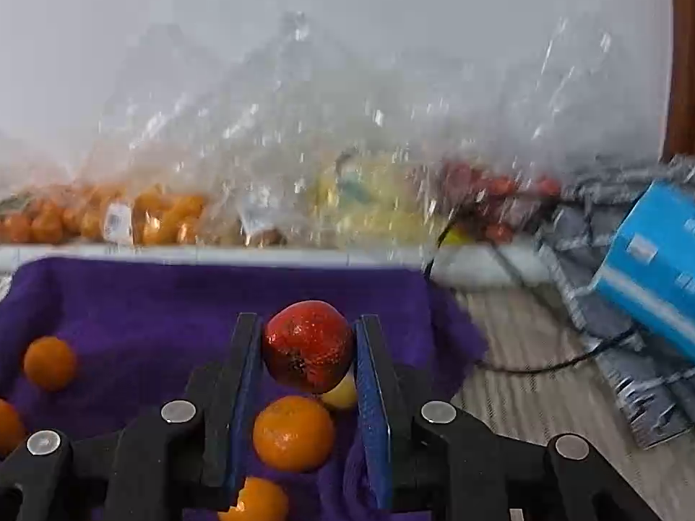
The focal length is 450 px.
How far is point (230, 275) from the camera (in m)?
0.330
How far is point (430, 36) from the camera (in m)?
0.411
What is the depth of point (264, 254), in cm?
34.4
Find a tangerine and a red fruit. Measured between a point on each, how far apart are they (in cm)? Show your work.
Tangerine: pixel (293, 431), depth ≈ 19.9 cm
Red fruit: pixel (308, 345), depth ≈ 10.8 cm
Gap across the image ≈ 7.4 cm
Depth gap = 19.9 - 10.8 = 9.1 cm
Total distance = sqrt(gap across the image^2 + depth gap^2) = sqrt(7.4^2 + 9.1^2) = 11.7 cm
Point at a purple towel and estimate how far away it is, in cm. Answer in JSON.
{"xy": [156, 323], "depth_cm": 32.4}
